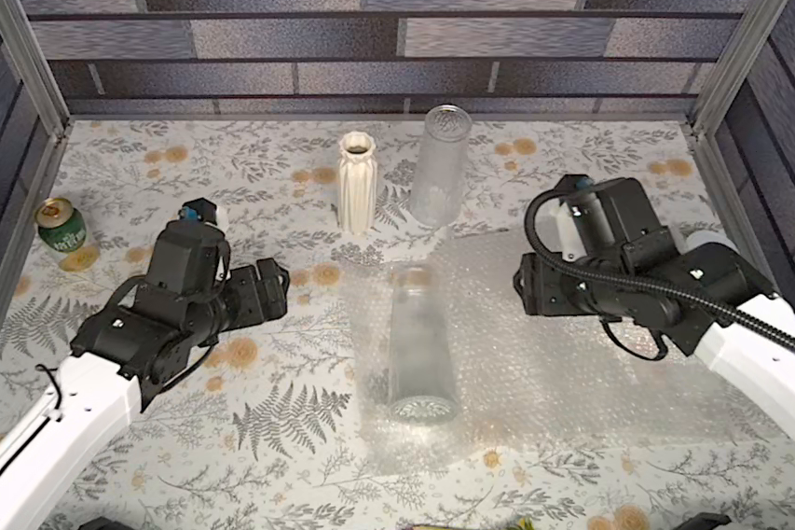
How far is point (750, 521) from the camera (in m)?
0.813
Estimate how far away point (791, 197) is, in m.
1.028
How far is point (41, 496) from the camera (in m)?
0.452
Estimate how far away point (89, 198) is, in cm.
112.4
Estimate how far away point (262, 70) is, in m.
1.200
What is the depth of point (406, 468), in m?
0.845
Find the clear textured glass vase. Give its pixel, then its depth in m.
(439, 189), 1.007 m
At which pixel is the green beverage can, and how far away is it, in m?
(61, 227), 0.955 m
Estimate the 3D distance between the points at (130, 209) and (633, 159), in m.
0.866
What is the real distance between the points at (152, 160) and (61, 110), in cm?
23.2
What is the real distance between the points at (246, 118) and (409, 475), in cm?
67.9
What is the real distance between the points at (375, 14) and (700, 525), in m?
0.815
